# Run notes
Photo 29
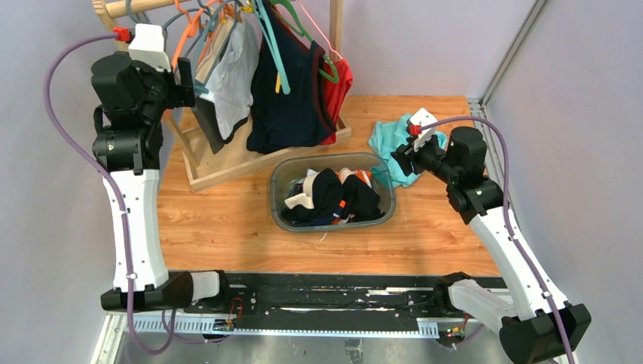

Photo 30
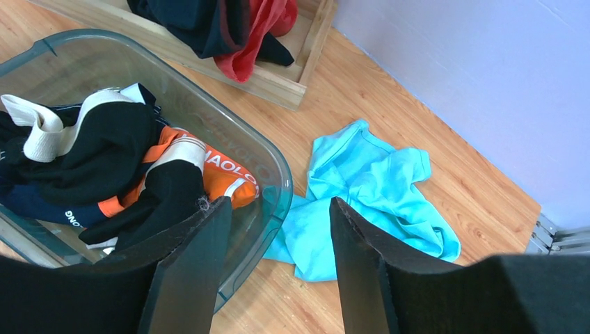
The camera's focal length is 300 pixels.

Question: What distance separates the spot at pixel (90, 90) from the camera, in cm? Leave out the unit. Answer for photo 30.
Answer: 43.2

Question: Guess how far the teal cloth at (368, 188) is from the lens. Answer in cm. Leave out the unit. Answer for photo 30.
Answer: 43.1

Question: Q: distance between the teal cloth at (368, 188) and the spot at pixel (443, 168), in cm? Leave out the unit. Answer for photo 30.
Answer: 20.3

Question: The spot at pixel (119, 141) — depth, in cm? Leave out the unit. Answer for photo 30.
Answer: 29.3

